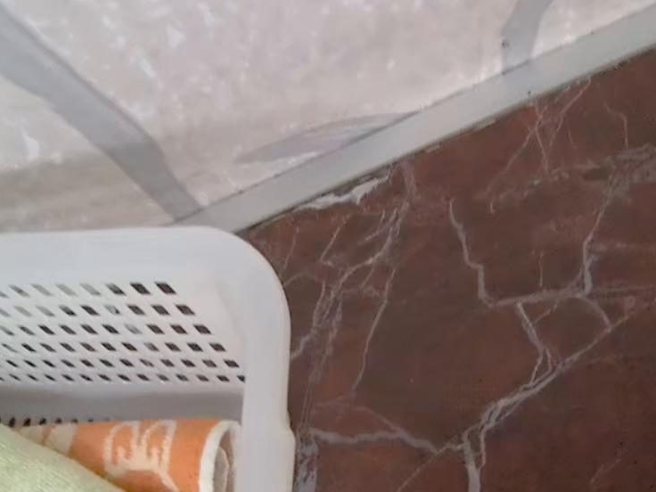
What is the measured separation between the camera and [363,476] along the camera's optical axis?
26.2 cm

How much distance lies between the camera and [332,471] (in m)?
0.27

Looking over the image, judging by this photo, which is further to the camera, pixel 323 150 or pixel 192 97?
pixel 323 150

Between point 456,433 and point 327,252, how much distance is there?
0.353 ft

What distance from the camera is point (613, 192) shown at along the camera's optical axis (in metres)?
0.27

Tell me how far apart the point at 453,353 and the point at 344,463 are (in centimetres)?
6.9

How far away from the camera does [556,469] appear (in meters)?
0.24

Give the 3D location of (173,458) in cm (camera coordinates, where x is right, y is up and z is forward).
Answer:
(-6.6, -8.8, 26.2)

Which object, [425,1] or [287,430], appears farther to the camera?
[425,1]

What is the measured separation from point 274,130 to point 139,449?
16.6 cm

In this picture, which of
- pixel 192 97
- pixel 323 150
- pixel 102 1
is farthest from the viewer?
pixel 323 150

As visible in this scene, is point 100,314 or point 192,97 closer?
point 100,314

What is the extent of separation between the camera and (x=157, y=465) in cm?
26.4

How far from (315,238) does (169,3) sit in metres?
0.12

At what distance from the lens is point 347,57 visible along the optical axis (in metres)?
0.31

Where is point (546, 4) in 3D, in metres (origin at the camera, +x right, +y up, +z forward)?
(0.113, 0.113, 0.310)

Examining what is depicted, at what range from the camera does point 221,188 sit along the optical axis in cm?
36.1

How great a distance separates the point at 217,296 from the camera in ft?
0.71

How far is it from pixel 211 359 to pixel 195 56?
12.7cm

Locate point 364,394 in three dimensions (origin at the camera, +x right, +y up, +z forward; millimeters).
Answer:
(18, -66, 276)

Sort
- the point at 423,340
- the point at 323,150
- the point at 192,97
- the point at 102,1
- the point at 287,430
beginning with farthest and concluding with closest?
the point at 323,150 > the point at 192,97 > the point at 423,340 > the point at 102,1 > the point at 287,430

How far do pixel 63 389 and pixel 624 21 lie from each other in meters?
0.34

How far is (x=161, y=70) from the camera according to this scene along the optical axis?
28.8 cm
